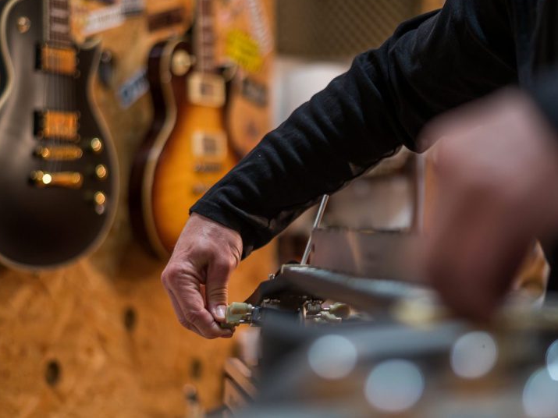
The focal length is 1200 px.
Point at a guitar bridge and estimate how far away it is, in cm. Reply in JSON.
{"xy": [56, 179], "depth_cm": 204.9}
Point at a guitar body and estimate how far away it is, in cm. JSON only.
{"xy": [16, 142], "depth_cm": 195.8}
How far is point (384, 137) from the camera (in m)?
1.355
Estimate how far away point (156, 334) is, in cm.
243.2
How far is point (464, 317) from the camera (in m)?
0.770
